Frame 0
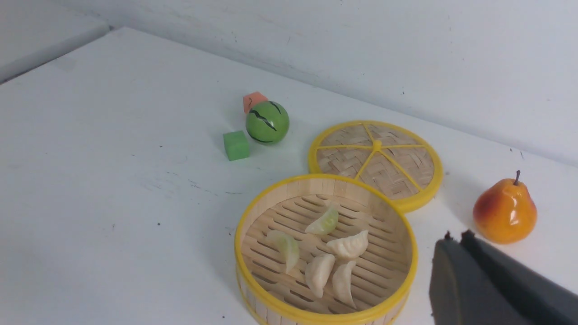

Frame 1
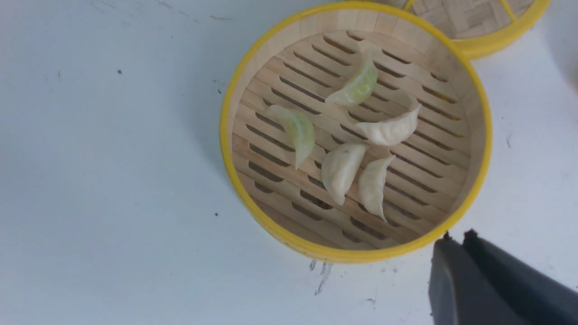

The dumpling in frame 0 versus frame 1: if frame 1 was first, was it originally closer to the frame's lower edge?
no
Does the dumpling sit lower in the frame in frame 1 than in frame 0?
no
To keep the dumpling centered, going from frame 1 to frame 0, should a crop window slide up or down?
down
